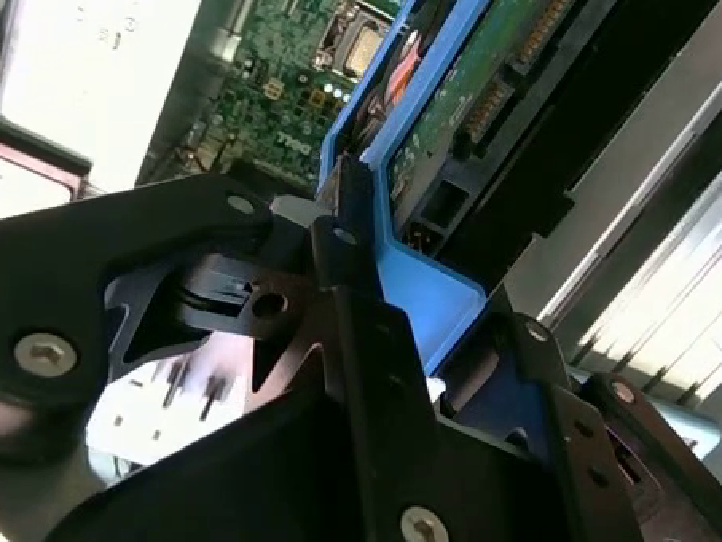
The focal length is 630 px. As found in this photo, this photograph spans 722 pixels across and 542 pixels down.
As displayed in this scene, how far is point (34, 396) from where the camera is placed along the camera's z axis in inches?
2.48

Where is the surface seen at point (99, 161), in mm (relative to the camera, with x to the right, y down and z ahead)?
(-136, -57, 327)

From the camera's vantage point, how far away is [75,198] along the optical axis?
328 mm

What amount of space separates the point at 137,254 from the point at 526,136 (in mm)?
76

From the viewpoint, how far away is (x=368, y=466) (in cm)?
6.8

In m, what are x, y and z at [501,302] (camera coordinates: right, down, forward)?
(0.030, 0.007, 0.135)

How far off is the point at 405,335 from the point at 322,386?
0.049 ft

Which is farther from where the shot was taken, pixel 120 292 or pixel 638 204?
pixel 638 204

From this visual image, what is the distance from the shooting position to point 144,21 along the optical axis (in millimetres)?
292

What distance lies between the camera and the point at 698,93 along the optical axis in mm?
311

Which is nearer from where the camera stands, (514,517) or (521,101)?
(514,517)

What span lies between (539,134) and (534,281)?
0.945 ft

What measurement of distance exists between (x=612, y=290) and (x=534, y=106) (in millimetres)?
248

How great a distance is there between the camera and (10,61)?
30.0cm

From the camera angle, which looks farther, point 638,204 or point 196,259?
point 638,204

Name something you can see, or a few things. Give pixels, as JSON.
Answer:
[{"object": "disk", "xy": [491, 67]}]

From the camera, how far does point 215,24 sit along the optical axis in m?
0.379

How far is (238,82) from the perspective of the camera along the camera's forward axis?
0.445 metres
